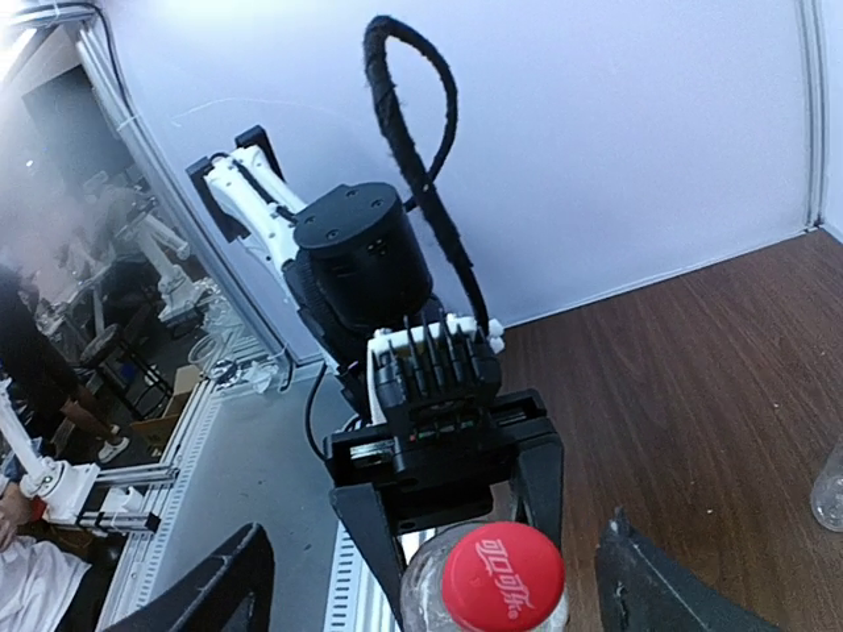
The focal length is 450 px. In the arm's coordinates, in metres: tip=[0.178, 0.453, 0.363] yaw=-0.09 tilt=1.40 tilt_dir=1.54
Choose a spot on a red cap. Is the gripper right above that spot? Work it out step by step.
Red cap: at (505, 569)
Where the gripper would land: (435, 552)
Gap right in the image ≈ 0.015 m
Gap up in the image ≈ -0.006 m
Image right, in the arm's axes = (cos(yaw), sin(yaw)) = (cos(-0.09), sin(-0.09)) = (0.996, -0.090)
Image up, in the arm's axes = (-sin(yaw), cos(yaw)) = (0.090, 0.996)
Move = gap right × image right + gap up × image up = 0.015 × (0.996, -0.090) + (-0.006) × (0.090, 0.996) = (0.014, -0.007) m
Goal = tip + move = (0.178, 0.453) + (0.014, -0.007) = (0.192, 0.446) m
Distance to move = √(0.014² + (-0.007)²) = 0.016 m
Lined up (within 0.02 m)? 0.016 < 0.02, so yes
